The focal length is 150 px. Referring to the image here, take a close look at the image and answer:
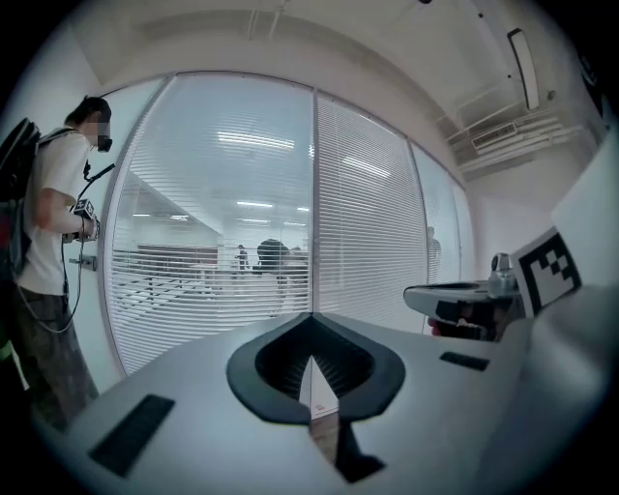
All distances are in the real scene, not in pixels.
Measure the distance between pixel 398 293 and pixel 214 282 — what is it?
109.4 cm

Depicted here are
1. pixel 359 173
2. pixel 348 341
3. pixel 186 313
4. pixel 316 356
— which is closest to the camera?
pixel 348 341

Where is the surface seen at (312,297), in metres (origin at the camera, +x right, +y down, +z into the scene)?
(0.011, 0.248, 0.683)

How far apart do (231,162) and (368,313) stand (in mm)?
1084

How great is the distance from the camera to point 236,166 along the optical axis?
58.5cm

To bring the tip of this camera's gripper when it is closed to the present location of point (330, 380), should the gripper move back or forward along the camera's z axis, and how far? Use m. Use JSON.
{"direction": "back", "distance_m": 0.027}

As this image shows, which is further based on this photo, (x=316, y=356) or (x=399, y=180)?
(x=399, y=180)

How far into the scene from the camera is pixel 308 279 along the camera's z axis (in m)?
0.69

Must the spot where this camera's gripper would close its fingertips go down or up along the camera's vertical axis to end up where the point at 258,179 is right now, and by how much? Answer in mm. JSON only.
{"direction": "up", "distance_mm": 365}

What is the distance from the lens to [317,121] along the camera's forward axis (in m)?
0.75

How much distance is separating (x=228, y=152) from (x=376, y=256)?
97.3 cm

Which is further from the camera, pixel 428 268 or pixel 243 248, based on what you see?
pixel 428 268

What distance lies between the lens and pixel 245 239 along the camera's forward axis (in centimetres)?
60.1

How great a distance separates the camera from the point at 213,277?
54.4 cm

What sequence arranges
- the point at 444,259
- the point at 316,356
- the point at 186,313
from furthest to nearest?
the point at 444,259 > the point at 186,313 > the point at 316,356

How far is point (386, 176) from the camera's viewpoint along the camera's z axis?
91.6 cm

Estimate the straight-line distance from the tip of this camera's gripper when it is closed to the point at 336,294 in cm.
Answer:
65.6

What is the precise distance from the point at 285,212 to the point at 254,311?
0.48 meters

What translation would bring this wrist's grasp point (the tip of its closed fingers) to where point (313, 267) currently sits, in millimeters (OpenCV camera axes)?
(8, 48, 581)

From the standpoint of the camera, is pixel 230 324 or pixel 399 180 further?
pixel 399 180

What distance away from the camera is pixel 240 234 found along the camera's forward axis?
593 millimetres

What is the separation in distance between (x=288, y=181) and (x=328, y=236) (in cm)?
33.6

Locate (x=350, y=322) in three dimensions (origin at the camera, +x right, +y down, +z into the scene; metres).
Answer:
(0.026, 0.050, 0.087)

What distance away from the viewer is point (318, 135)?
74.3cm

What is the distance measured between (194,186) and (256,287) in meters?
0.53

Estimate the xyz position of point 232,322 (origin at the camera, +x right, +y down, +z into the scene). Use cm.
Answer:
(-34.2, 33.6, 55.3)

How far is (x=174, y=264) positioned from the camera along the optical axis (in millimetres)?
480
